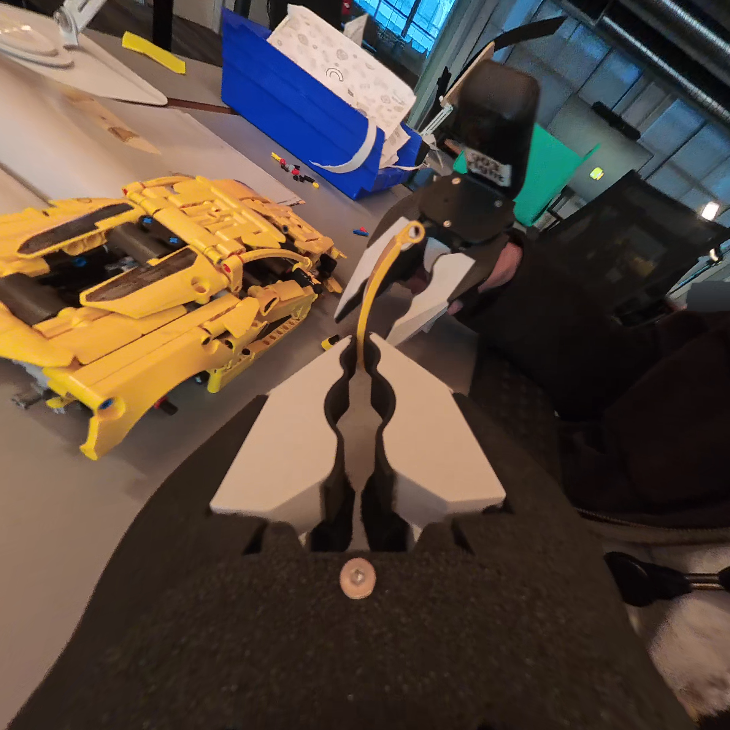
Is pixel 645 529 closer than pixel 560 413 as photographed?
Yes

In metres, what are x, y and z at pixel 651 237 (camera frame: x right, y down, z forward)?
(0.917, -0.410, 0.982)

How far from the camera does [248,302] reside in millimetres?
174

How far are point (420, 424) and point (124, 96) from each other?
0.498 metres

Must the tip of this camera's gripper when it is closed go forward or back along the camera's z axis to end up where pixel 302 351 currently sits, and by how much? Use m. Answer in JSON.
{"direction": "forward", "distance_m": 0.085}

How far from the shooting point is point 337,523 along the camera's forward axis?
0.170m

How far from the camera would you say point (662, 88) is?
4.524 m

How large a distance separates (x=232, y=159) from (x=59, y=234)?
317mm

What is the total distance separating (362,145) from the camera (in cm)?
43.5

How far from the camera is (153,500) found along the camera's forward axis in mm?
64

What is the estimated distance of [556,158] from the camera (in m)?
1.099

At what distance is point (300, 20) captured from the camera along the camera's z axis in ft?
1.605

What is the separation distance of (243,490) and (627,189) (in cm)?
153.8

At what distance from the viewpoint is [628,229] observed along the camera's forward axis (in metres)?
1.039

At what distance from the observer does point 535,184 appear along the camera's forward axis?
3.788 ft

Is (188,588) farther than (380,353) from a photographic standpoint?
No

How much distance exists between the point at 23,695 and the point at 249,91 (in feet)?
2.073

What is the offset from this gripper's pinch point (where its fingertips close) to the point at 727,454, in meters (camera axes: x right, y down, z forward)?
(0.244, 0.075, 0.053)

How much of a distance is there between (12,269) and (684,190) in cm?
762.7

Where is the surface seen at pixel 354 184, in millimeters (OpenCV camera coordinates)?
(-17, -279, 474)

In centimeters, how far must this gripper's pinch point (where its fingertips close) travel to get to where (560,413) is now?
31.2

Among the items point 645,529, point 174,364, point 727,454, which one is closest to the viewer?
point 174,364

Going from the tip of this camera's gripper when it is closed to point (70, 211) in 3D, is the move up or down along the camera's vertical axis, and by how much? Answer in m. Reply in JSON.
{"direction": "up", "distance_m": 0.062}

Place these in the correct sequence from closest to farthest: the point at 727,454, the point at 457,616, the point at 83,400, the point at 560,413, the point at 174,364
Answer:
the point at 457,616 < the point at 83,400 < the point at 174,364 < the point at 727,454 < the point at 560,413

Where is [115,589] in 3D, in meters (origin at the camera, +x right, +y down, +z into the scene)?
(-0.042, 0.038, 0.052)

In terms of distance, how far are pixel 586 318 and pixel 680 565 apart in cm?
21.7

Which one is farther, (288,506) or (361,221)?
(361,221)
